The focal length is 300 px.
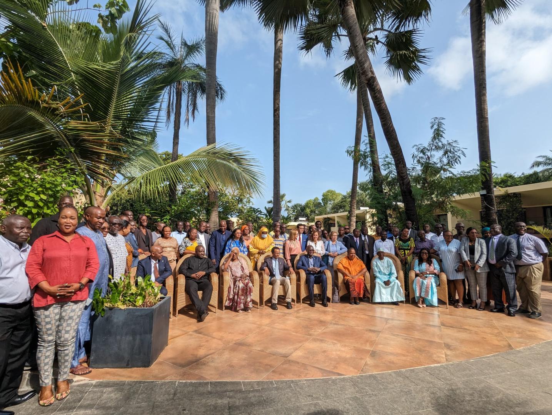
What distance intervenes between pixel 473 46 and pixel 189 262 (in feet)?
30.0

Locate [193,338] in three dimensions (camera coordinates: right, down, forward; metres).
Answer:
(-1.09, 1.73, 3.96)

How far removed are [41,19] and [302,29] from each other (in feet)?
24.8

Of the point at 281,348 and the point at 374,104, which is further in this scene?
the point at 374,104

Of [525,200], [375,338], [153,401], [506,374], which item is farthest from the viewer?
[525,200]

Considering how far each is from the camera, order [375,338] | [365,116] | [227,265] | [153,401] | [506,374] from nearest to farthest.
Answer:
1. [153,401]
2. [506,374]
3. [375,338]
4. [227,265]
5. [365,116]

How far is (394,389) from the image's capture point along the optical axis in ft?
8.63

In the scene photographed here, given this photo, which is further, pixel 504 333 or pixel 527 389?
pixel 504 333

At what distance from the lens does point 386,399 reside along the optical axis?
247 cm

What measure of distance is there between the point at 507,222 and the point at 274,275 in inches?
579

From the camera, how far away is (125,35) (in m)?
5.04

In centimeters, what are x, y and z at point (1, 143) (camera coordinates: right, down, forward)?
(-346, -81, 378)

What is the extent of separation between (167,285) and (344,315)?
297cm

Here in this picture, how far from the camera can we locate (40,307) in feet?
7.95

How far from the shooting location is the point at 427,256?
19.3 ft

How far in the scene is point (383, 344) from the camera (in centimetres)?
374

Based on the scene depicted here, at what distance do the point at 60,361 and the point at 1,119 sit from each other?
3.13 meters

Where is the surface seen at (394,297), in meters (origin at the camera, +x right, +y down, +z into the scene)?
(2.32, 1.78, 5.89)

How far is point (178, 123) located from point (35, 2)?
546 inches

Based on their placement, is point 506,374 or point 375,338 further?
point 375,338

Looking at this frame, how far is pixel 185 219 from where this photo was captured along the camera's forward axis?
33.6 feet

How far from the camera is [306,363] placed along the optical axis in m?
3.16

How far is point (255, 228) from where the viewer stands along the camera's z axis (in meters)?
11.8
